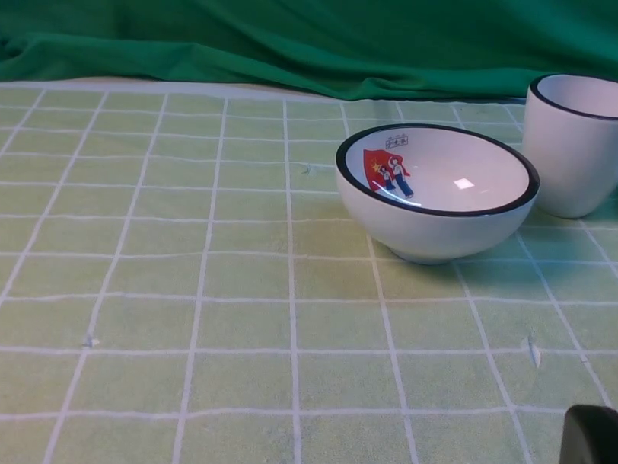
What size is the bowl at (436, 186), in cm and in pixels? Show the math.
Actual size ≈ 10.3 cm
Edges: (340, 193), (536, 193)
Apparent size = 536 - 340 = 196 px
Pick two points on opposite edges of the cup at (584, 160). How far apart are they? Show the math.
Actual size ≈ 9.2 cm
Edges: (576, 218), (596, 77)
Apparent size = sqrt((596 - 576)^2 + (218 - 77)^2) = 142 px
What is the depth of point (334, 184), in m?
0.460
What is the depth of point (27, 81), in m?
0.563
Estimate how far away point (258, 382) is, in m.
0.303
